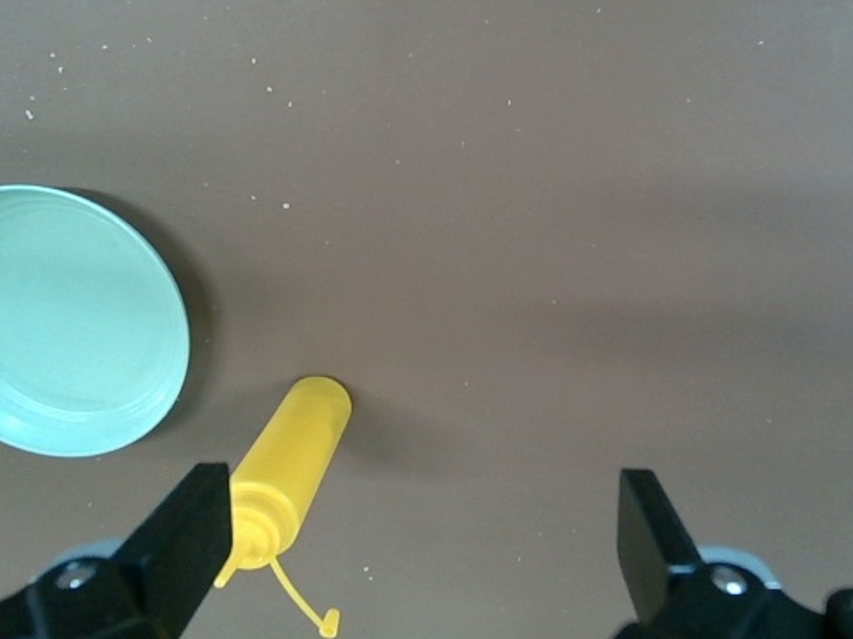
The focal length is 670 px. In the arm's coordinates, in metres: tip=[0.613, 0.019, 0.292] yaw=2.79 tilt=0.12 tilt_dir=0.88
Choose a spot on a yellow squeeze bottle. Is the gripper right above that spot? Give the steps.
Yellow squeeze bottle: at (276, 477)
Going straight down, the gripper lands at: (471, 232)
Gap right in the picture ≈ -0.105 m
Gap up in the picture ≈ -0.113 m
Picture right, in the arm's axes = (cos(yaw), sin(yaw)) = (cos(2.79), sin(2.79)) = (-0.939, 0.344)
Picture up, in the arm's axes = (-sin(yaw), cos(yaw)) = (-0.344, -0.939)
Move = gap right · picture right + gap up · picture up = -0.105 · (-0.939, 0.344) + (-0.113) · (-0.344, -0.939) = (0.137, 0.070) m
Target = tip + move = (0.613, 0.019) + (0.137, 0.070) = (0.750, 0.089) m
Distance to move = √(0.137² + 0.070²) = 0.154 m
Lined up (within 0.02 m)? 0.154 ≥ 0.02, so no
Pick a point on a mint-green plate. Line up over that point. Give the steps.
Mint-green plate: at (54, 341)
Going straight down, the gripper lands at: (471, 232)
Gap right in the picture ≈ -0.302 m
Gap up in the picture ≈ -0.080 m
Picture right, in the arm's axes = (cos(yaw), sin(yaw)) = (cos(2.79), sin(2.79)) = (-0.939, 0.344)
Picture up, in the arm's axes = (-sin(yaw), cos(yaw)) = (-0.344, -0.939)
Move = gap right · picture right + gap up · picture up = -0.302 · (-0.939, 0.344) + (-0.080) · (-0.344, -0.939) = (0.311, -0.029) m
Target = tip + move = (0.613, 0.019) + (0.311, -0.029) = (0.924, -0.010) m
Distance to move = √(0.311² + (-0.029)²) = 0.312 m
Already lined up (within 0.02 m)? 0.312 ≥ 0.02, so no
